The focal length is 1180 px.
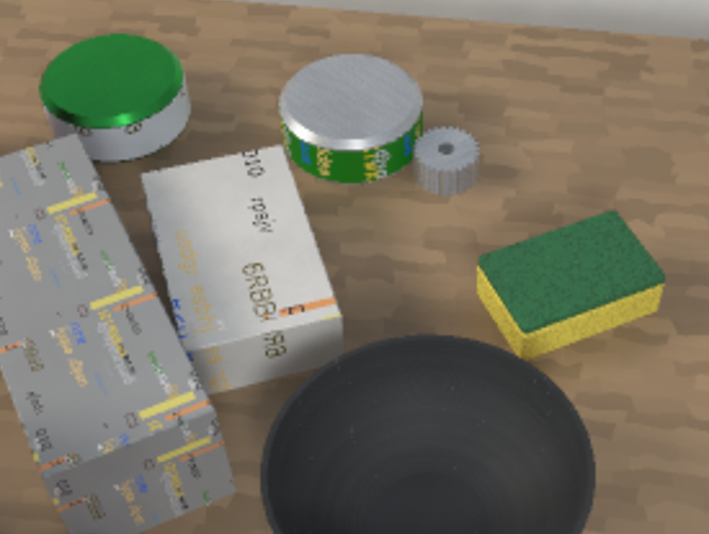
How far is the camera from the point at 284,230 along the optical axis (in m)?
0.639

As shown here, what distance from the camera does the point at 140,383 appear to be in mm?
537

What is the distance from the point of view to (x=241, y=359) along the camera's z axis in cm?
60.4

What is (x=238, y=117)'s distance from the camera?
29.96 inches

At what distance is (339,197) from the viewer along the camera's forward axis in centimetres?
71.0

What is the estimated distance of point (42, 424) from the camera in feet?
1.721

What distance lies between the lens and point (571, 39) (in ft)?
2.621

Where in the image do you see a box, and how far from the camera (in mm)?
(83, 344), 553 mm

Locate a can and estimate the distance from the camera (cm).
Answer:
(351, 119), 70.2 cm

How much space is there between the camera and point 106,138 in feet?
2.357
